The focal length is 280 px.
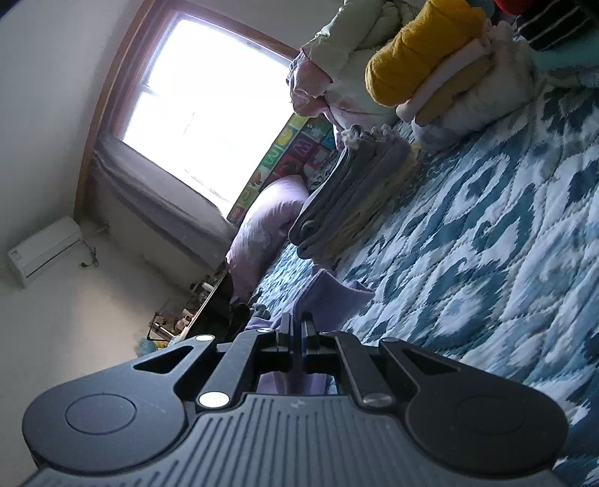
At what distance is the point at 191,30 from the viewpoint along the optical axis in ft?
4.74

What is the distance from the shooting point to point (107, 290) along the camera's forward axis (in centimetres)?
194.1

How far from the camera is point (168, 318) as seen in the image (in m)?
2.05

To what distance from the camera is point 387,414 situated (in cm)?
5.1

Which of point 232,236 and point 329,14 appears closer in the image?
point 329,14

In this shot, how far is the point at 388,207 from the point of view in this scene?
16.24 inches

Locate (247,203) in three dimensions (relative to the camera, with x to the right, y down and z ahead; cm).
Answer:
(-35.9, -35.3, 195.2)

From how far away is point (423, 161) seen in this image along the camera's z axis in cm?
37.9

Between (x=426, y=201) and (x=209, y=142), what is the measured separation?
188.1 centimetres

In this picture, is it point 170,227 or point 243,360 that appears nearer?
point 243,360

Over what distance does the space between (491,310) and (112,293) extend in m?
2.47

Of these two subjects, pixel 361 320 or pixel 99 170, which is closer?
pixel 361 320

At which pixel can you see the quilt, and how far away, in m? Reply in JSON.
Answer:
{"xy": [487, 255], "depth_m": 0.166}

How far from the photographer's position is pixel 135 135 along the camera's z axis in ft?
6.11

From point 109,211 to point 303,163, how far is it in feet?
5.96

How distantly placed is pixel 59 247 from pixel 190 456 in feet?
8.95

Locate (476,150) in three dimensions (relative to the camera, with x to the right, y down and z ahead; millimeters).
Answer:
(199, -115, 252)

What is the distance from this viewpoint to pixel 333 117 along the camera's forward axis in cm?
94.8
